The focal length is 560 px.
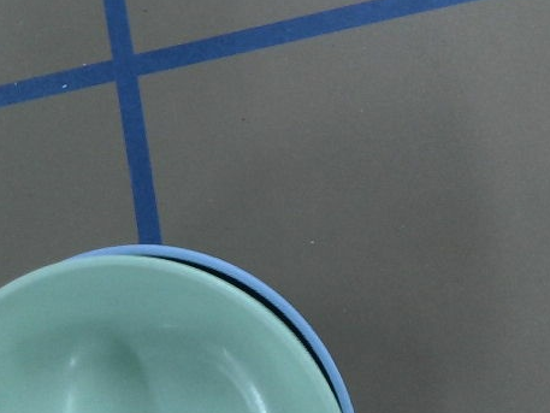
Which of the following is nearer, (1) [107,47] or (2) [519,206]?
(2) [519,206]

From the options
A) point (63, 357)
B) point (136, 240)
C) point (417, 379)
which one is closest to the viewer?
point (63, 357)

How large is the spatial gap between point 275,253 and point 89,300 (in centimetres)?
7.6

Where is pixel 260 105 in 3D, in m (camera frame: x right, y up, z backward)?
(-0.006, 0.043, -0.238)

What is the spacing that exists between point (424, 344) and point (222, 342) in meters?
0.082

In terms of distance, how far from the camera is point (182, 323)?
196 millimetres

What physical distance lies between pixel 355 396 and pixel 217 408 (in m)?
0.056

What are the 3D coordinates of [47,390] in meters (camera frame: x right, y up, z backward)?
(-0.080, -0.065, -0.201)

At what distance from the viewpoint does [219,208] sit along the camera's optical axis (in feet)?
0.779

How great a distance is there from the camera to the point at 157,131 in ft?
0.802

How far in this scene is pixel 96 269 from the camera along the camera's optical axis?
18.1 cm

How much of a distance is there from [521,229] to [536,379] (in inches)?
2.31

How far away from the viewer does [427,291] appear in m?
0.221

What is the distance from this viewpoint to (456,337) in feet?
0.716

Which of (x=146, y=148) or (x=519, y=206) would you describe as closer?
(x=519, y=206)

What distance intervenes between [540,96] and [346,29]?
85 millimetres

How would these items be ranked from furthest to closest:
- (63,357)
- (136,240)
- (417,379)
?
(136,240), (417,379), (63,357)

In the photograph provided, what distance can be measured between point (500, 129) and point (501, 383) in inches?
3.98

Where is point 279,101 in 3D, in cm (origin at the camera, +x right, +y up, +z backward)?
(0.2, 4.5, -23.7)

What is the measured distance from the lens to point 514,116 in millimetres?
221

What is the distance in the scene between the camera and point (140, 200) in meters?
0.243

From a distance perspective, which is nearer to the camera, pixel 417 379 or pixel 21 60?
pixel 417 379

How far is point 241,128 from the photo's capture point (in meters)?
0.239
